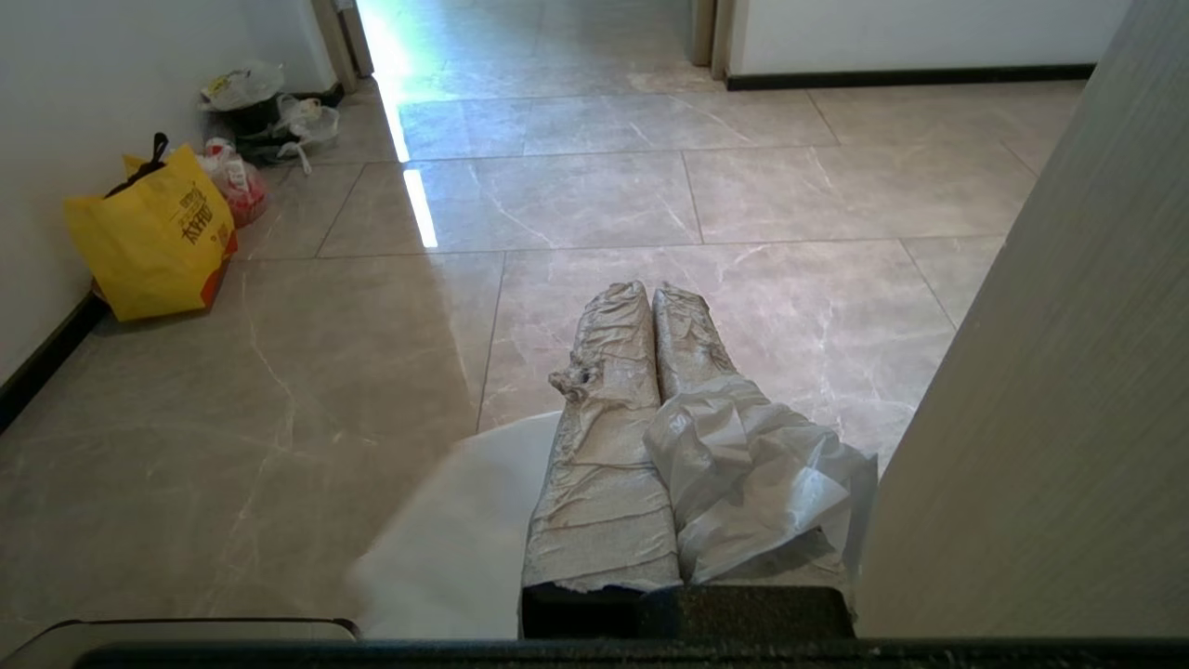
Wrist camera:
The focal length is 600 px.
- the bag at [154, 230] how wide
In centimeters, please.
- About 27 centimeters across.
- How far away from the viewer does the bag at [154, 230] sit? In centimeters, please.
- 105 centimeters or so.
